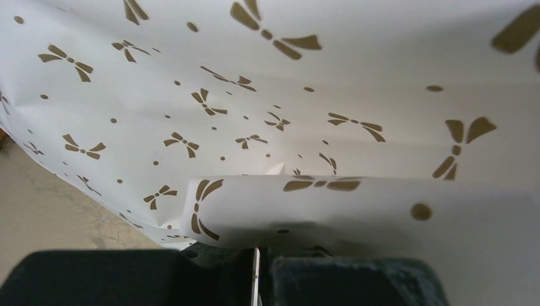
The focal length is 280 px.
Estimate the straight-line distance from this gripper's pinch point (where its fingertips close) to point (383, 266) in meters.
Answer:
0.118

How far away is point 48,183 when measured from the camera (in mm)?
313

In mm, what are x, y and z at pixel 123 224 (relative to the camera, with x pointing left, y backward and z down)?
(171, -309, 78)

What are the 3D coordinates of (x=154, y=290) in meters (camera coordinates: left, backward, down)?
(0.013, -0.030, 0.015)

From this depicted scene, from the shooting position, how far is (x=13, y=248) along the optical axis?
1.126ft

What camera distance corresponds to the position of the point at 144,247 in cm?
31.0

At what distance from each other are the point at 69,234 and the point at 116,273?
379mm

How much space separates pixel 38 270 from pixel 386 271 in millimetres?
40

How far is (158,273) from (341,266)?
0.021 metres

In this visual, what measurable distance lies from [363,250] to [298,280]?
72 millimetres

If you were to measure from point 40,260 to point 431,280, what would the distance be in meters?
0.047

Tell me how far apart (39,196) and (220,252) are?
35.7 centimetres

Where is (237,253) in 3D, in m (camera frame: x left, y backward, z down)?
(0.010, -0.076, 0.027)

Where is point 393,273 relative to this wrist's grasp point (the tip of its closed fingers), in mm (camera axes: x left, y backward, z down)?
(-21, 117, -10)

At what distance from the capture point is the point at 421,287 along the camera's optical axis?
0.102 feet

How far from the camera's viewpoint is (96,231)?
0.317m

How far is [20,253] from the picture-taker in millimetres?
343

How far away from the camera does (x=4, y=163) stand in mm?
317

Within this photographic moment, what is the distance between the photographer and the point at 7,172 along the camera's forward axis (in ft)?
1.048

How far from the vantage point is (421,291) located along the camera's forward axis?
0.031m
